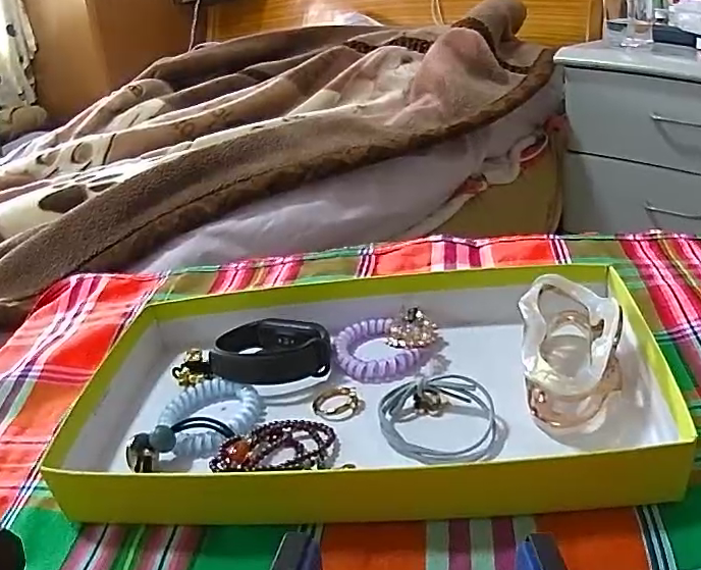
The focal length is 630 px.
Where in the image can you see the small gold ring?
(339, 405)

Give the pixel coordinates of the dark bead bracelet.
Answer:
[281,446]

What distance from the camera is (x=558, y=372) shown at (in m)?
0.25

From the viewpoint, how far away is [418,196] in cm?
77.6

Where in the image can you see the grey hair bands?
[441, 417]

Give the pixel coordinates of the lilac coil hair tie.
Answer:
[370, 349]

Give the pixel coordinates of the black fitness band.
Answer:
(276, 349)

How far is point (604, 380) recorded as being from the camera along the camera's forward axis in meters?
0.25

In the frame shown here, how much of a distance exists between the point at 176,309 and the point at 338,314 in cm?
10.1

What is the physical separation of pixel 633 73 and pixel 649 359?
2.289 feet

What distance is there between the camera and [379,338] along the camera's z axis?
354mm

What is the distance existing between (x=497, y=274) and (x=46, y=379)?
0.948ft

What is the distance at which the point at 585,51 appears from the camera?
86.7 cm

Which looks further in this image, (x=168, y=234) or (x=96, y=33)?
(x=96, y=33)

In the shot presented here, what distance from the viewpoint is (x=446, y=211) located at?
2.744ft

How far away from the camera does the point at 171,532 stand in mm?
248

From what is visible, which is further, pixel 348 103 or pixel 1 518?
pixel 348 103

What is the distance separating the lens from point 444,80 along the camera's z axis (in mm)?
887

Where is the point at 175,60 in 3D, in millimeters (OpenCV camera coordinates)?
(-436, -567, 1456)

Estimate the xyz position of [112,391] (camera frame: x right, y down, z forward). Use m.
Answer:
(-0.130, 0.053, 0.322)

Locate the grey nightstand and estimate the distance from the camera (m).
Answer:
(694, 150), 0.791 m

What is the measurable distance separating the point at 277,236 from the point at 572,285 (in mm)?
411

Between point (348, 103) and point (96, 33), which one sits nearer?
point (348, 103)
